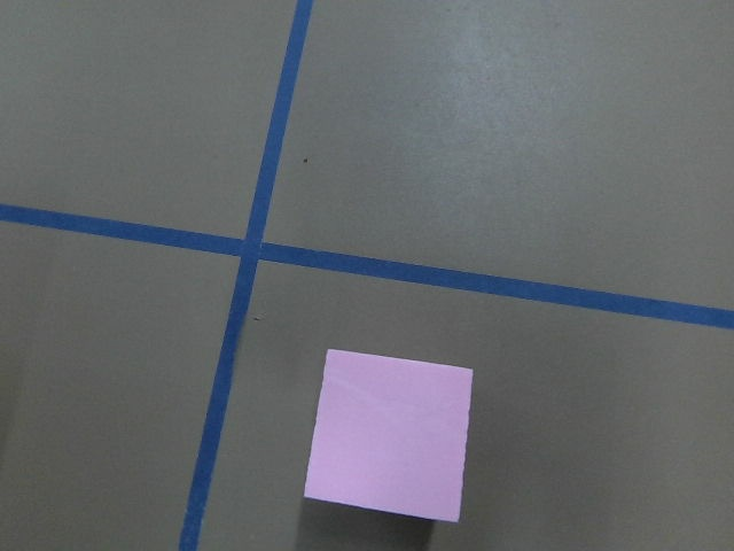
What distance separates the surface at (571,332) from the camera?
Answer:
About 0.281 m
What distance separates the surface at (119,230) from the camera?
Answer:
About 0.305 m
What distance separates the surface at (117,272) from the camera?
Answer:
About 0.300 m
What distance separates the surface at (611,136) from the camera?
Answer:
About 0.302 m
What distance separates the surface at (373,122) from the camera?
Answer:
About 0.311 m
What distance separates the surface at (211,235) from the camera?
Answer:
About 0.302 m
